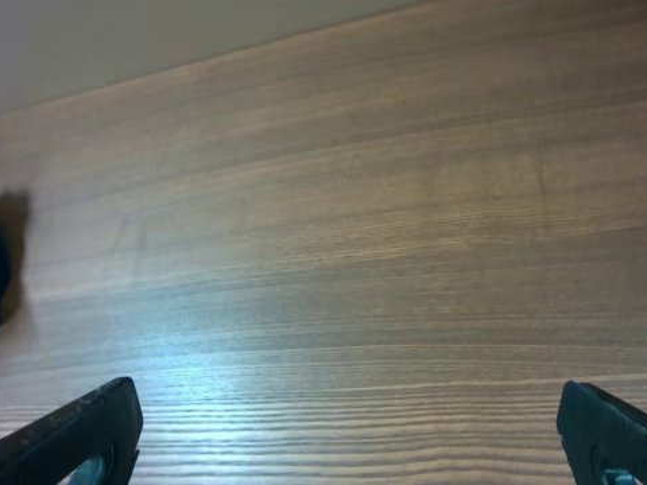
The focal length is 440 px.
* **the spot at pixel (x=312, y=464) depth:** 34.3 centimeters
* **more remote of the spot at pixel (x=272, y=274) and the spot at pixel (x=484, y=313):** The spot at pixel (x=272, y=274)
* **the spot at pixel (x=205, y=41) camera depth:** 65.4 centimeters
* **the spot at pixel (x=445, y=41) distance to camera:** 53.1 centimeters
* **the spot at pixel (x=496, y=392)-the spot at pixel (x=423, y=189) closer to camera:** The spot at pixel (x=496, y=392)
